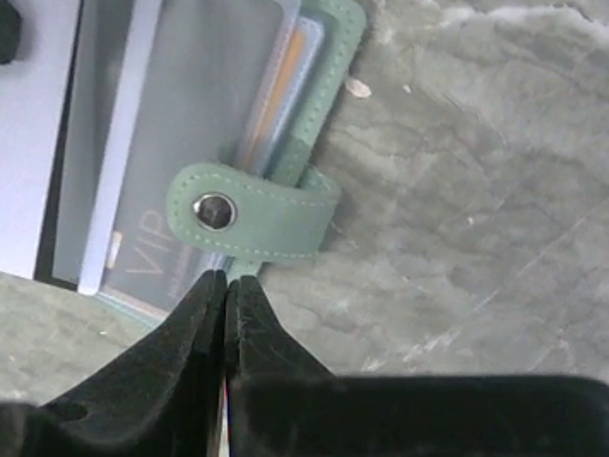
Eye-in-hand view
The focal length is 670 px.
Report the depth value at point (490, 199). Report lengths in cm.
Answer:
approx. 17.4 centimetres
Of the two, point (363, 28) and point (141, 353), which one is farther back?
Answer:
point (363, 28)
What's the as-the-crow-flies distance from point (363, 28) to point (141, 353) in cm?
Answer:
approx. 10.3 centimetres
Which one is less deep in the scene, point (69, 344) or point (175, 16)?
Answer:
point (175, 16)
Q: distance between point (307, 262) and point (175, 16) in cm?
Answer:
approx. 7.3 centimetres
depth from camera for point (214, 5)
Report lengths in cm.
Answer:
approx. 16.2 centimetres
